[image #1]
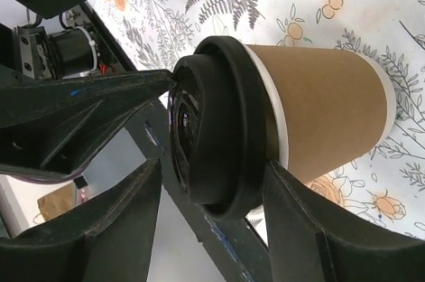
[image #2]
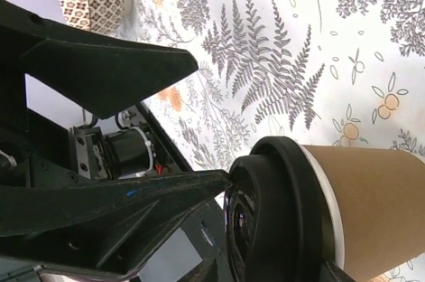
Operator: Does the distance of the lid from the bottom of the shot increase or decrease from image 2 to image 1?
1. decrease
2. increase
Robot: 2
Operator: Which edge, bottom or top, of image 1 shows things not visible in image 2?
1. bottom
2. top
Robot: 1
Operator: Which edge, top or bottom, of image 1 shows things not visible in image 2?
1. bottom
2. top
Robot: 1
